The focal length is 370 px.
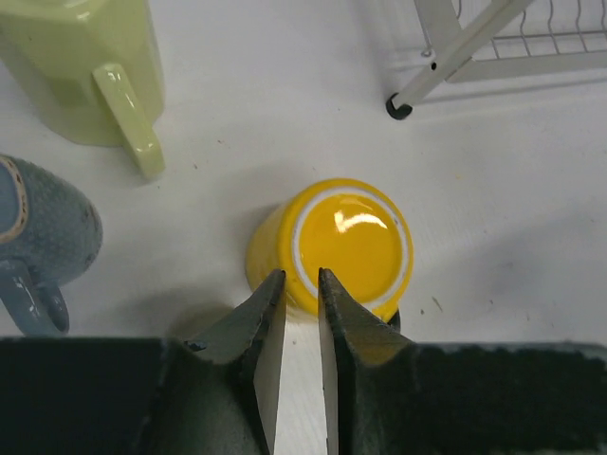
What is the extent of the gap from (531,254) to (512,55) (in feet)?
0.62

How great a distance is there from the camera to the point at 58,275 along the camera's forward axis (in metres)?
0.20

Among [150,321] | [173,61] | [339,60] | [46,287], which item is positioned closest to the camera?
[46,287]

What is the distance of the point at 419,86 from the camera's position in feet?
0.96

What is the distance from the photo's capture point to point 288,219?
19.6 centimetres

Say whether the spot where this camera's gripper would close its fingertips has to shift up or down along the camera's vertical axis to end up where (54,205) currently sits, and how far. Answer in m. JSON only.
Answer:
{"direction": "up", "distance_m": 0.030}

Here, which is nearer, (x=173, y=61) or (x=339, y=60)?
(x=173, y=61)

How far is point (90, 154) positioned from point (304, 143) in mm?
154

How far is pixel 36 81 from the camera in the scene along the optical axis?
18.6 centimetres

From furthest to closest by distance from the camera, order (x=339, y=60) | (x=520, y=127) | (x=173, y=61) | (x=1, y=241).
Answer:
(x=520, y=127)
(x=339, y=60)
(x=173, y=61)
(x=1, y=241)

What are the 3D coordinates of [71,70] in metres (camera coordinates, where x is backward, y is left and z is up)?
(-0.176, 0.111, 0.077)

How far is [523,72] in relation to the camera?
31.1 centimetres

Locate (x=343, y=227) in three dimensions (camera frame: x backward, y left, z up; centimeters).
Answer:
(-20.5, -2.2, 0.2)

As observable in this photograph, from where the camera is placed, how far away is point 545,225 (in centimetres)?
36.4

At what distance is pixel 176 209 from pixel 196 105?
0.08 m

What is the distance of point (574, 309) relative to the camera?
35.6 centimetres

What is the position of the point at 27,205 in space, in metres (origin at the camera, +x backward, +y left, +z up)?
(-0.157, 0.118, 0.011)

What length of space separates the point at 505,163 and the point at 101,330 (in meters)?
0.37

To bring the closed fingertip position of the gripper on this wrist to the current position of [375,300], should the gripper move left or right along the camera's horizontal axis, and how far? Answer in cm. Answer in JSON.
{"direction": "right", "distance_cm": 3.8}

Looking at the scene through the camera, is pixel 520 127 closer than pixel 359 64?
No

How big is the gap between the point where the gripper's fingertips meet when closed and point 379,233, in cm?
7.6

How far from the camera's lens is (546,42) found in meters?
0.36

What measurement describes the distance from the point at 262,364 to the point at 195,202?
0.20 metres

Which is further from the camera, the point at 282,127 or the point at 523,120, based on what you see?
the point at 523,120

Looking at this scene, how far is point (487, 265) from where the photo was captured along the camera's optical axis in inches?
13.10

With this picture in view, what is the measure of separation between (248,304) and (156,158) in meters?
0.15

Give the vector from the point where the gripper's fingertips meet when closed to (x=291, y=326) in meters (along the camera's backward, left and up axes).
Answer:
(-0.120, 0.009, -0.051)
